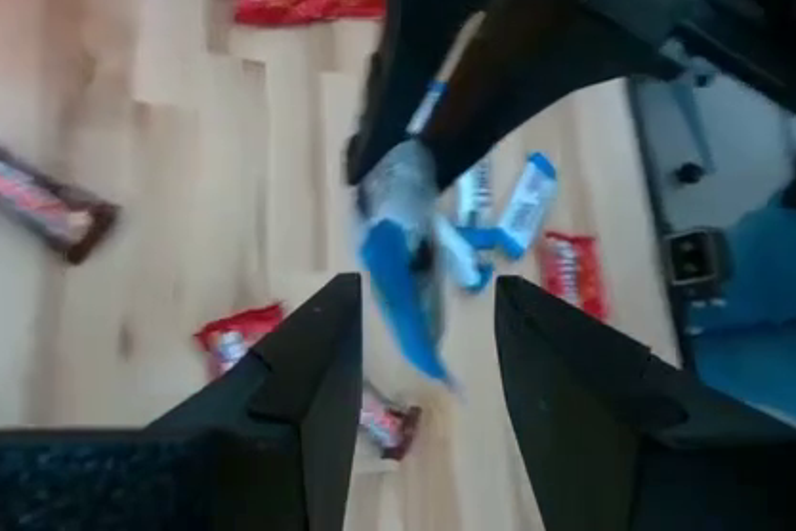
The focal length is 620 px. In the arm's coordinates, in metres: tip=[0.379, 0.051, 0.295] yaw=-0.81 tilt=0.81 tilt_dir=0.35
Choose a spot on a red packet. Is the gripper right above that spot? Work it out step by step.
Red packet: pixel (571, 272)
Spot straight below the gripper: (421, 306)
Error right in the image ≈ 0.276 m
Error up in the image ≈ 0.100 m
Image right, in the arm's axes = (cos(yaw), sin(yaw)) = (cos(-0.81), sin(-0.81)) = (0.689, -0.724)
Image up, in the arm's axes = (-sin(yaw), cos(yaw)) = (0.724, 0.689)
Move = error right × image right + error up × image up = 0.276 × (0.689, -0.724) + 0.100 × (0.724, 0.689) = (0.263, -0.131) m
Target = tip + move = (0.379, 0.051) + (0.263, -0.131) = (0.642, -0.080) m
Distance to move = √(0.263² + (-0.131)²) = 0.294 m
Lined up (within 0.02 m)? 0.294 ≥ 0.02, so no
